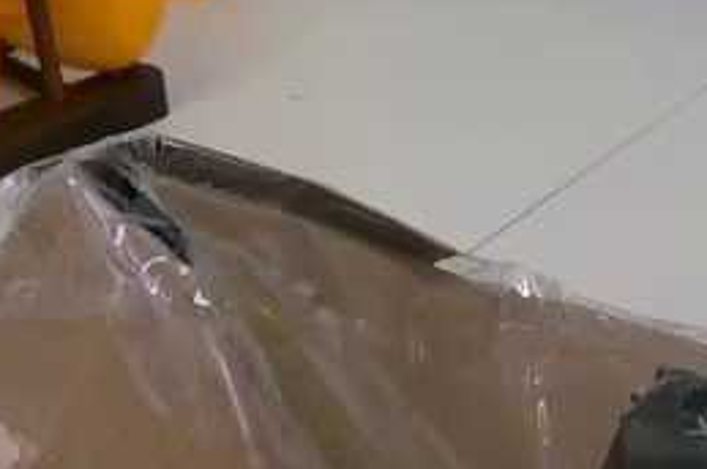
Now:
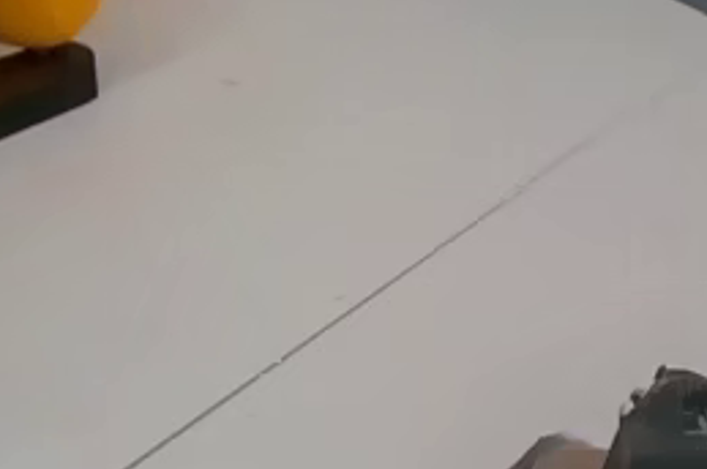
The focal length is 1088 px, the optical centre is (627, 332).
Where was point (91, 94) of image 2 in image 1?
[162, 111]
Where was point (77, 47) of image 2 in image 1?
[147, 68]
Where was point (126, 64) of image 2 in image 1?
[195, 84]
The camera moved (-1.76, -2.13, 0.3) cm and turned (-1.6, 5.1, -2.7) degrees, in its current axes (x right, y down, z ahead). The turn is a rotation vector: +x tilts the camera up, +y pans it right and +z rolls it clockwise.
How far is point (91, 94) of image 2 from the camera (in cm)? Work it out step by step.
In image 1: (162, 111)
Lens distortion: small
Without the rotation = (162, 111) rotated by (1.6, -5.1, 2.7) degrees = (52, 44)
Parallax in y = 44 − 94 = -50 px
Pixels from centre = 44 − 332 = -288 px
Depth = (focal length × move down − pixels from centre × move ahead) / parallax = (1088 × (-2.13) − (-288) × 0.3) / (-50) = (-2317.44 − (-86.4)) / (-50) = -2231.04 / (-50) = 44.6 cm
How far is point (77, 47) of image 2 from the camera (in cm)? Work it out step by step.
In image 1: (147, 68)
Lens distortion: small
Without the rotation = (147, 68) rotated by (1.6, -5.1, 2.7) degrees = (37, -3)
Parallax in y = -3 − 47 = -50 px
Pixels from centre = -3 − 332 = -335 px
Depth = (focal length × move down − pixels from centre × move ahead) / parallax = (1088 × (-2.13) − (-335) × 0.3) / (-50) = (-2317.44 − (-100.5)) / (-50) = -2216.94 / (-50) = 44.3 cm
